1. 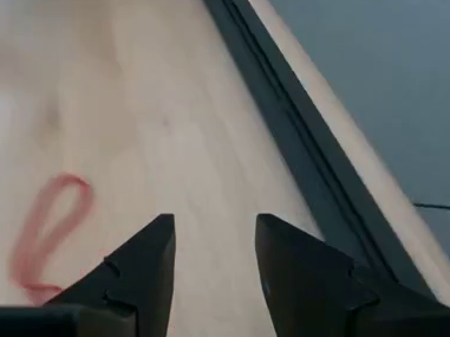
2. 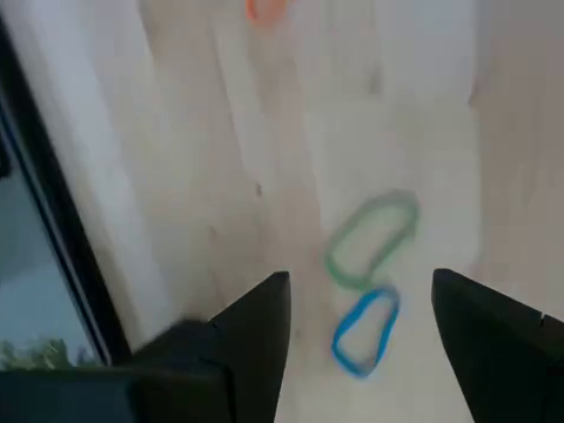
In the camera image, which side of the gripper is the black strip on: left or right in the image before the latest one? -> right
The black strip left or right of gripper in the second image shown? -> left
